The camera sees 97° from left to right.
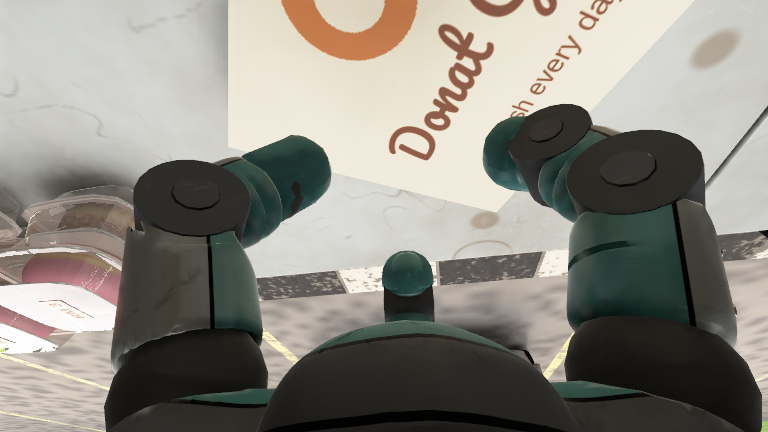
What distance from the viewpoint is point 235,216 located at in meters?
0.076

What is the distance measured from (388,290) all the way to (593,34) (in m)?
0.171

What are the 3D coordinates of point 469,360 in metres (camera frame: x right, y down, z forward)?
(0.008, 0.013, 0.031)

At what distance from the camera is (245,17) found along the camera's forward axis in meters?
0.171

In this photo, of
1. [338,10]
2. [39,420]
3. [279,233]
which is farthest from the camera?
[39,420]

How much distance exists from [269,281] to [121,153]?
1930 mm

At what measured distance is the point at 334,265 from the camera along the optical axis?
47.5 centimetres

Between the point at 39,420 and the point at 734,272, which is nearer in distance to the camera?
the point at 734,272

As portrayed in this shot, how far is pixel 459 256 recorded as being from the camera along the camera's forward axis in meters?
0.460

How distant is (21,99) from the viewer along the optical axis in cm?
27.4

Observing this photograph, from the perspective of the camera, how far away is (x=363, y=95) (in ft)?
0.673

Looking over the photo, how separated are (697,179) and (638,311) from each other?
27mm

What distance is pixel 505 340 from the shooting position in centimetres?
299.0

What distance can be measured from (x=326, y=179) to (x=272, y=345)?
3286 millimetres

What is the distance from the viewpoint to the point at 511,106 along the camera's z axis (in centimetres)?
21.2

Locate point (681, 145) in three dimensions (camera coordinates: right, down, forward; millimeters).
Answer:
(58, -14, 66)

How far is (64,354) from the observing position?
3.149 m

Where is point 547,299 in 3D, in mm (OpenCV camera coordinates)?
(1145, 585, 2373)

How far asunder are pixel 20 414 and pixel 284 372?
5039 mm

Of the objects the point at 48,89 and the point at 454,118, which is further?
the point at 48,89

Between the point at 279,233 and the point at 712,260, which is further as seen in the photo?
the point at 279,233

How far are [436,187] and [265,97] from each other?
0.138m

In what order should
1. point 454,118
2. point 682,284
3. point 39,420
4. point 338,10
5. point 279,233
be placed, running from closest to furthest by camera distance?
point 682,284 → point 338,10 → point 454,118 → point 279,233 → point 39,420
